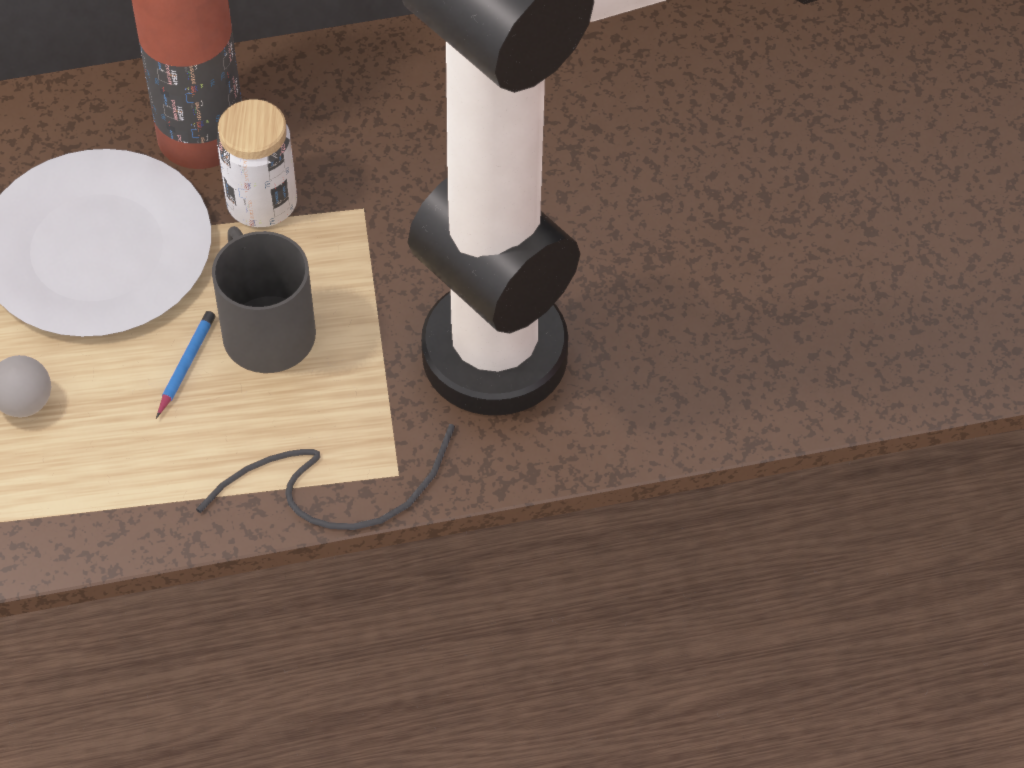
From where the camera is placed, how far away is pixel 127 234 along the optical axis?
8.267ft

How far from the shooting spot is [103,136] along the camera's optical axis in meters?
2.59

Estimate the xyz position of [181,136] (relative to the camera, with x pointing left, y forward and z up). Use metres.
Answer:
(0.319, 2.529, 0.239)

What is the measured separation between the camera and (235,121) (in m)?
2.45

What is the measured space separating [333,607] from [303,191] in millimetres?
950

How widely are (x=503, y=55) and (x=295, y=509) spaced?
1.798 feet

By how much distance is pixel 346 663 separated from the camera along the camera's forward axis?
3.33 meters

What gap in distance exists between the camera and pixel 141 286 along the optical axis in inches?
97.82

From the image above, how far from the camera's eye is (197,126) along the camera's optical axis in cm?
251.4

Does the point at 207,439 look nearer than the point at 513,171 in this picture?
No

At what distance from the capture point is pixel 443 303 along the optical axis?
95.98 inches

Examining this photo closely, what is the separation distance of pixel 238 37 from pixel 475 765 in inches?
38.53

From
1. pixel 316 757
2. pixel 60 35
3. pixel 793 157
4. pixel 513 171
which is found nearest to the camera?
pixel 513 171

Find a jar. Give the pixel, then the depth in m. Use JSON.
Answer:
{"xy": [256, 163], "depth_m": 2.442}

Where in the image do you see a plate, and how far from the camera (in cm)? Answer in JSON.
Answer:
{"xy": [99, 242], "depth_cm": 251.4}

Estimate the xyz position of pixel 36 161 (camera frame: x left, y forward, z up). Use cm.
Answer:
(46.8, 257.4, 21.9)

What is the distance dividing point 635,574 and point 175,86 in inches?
46.32

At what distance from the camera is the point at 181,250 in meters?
2.50

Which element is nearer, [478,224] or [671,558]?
[478,224]
